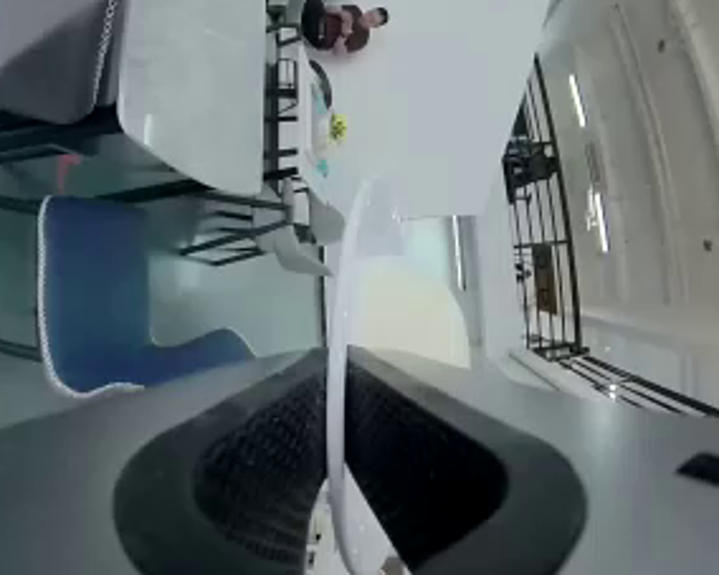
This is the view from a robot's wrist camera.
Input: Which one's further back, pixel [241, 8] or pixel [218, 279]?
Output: pixel [218, 279]
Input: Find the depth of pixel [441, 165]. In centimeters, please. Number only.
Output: 358
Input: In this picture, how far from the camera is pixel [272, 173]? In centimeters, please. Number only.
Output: 213
